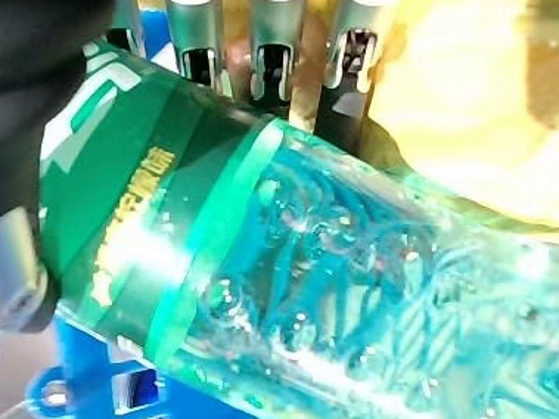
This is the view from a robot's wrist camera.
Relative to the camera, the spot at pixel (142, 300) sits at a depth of 0.092 meters.
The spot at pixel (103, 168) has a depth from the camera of 0.092 meters.
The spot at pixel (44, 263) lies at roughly 0.090 meters from the camera.
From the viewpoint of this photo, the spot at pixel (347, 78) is 0.133 meters away.
